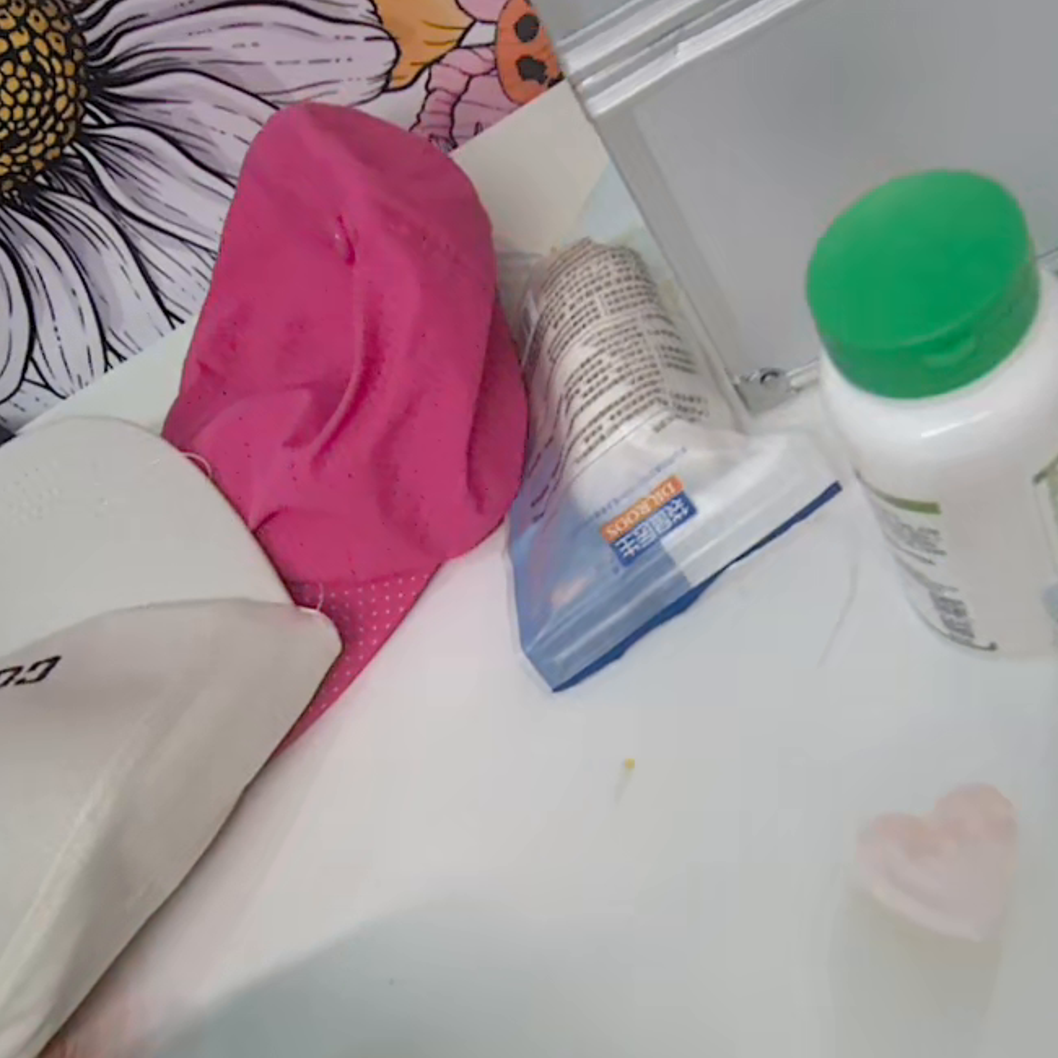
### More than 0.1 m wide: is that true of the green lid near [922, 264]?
No

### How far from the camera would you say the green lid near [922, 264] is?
Its depth is about 0.194 m.

